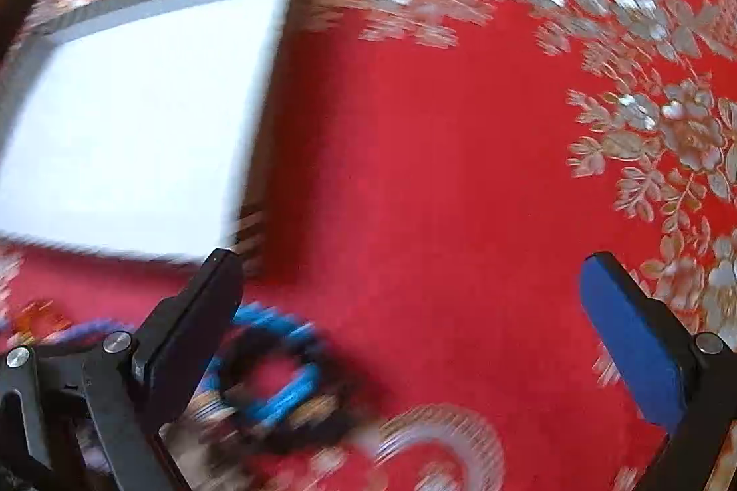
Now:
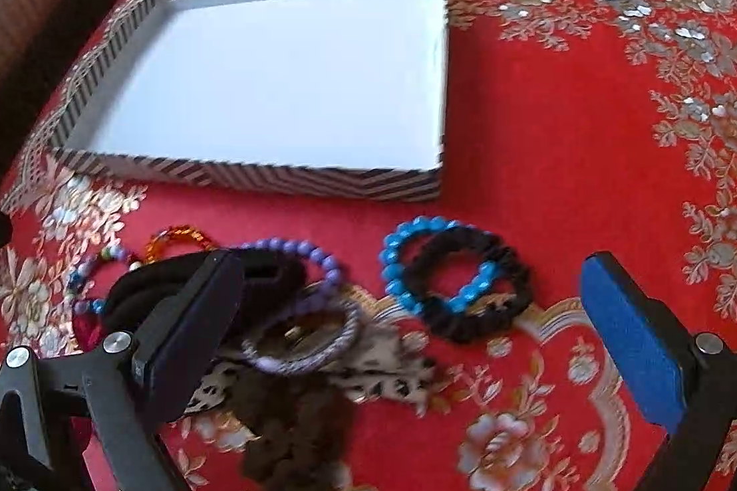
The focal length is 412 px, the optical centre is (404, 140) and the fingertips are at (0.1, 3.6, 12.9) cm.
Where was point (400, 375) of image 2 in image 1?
[212, 484]
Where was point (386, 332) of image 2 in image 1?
[199, 436]
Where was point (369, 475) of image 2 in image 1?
out of view
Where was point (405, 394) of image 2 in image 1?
out of view
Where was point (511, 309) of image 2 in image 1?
[336, 423]
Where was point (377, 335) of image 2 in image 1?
[189, 440]
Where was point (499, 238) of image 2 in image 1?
[320, 333]
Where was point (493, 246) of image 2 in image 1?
[308, 347]
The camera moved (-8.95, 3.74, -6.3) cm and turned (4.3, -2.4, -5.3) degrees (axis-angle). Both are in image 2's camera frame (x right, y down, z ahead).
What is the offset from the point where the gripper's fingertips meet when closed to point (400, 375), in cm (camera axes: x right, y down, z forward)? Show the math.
In image 1: (212, 484)
Lens distortion: too large to triangulate
Depth by eye: about 17.1 cm
Right of the camera: about -0.2 cm
Down from the camera: about 11.1 cm
From the fingertips = (right, down, depth) - fingertips = (-0.2, 11.1, 17.1) - (0.1, 3.6, 12.9) = (-0.3, 7.5, 4.2) cm
Between the fingers? no
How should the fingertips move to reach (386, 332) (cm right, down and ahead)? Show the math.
In image 1: (199, 436)
Lens distortion: too large to triangulate
Depth by eye: about 18.4 cm
Right of the camera: about -0.8 cm
Down from the camera: about 9.3 cm
From the fingertips = (right, down, depth) - fingertips = (-0.8, 9.3, 18.4) - (0.1, 3.6, 12.9) = (-0.9, 5.7, 5.5) cm
Between the fingers? no
